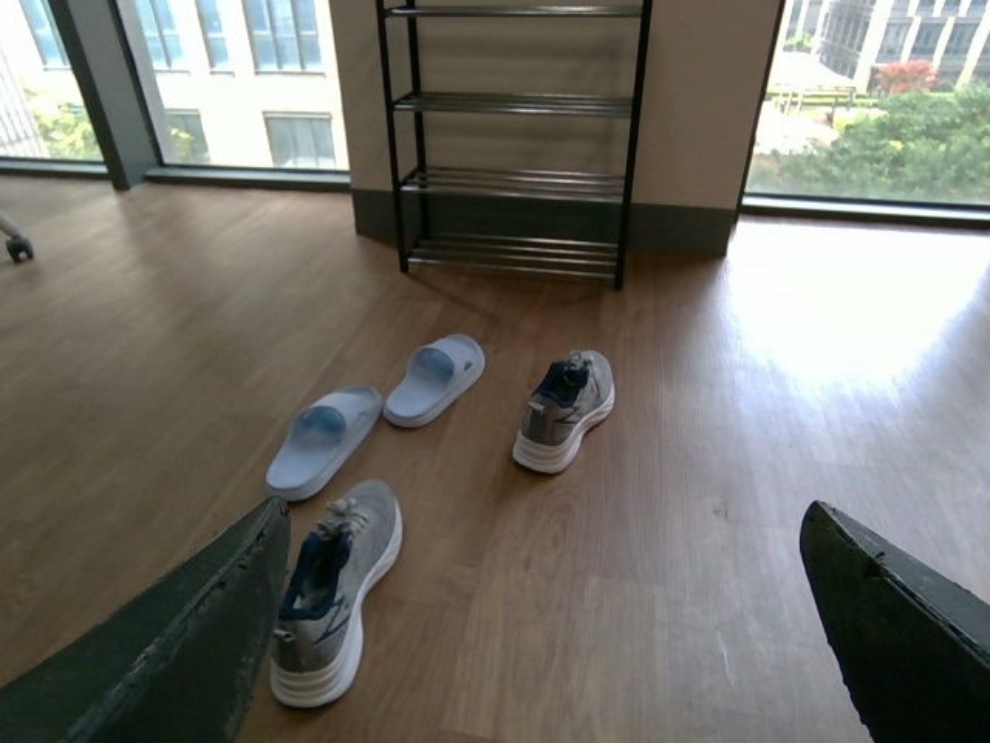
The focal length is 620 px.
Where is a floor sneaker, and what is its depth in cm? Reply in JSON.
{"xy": [348, 550], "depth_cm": 61.5}
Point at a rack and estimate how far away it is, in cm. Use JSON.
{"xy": [593, 254], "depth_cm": 150.8}
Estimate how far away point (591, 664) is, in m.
0.62
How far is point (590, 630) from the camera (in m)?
0.65
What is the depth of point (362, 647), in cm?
63.8
